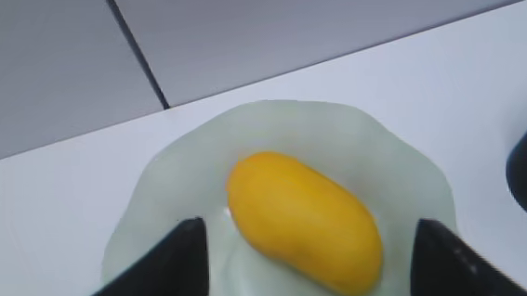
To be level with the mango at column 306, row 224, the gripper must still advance twelve centimetres.
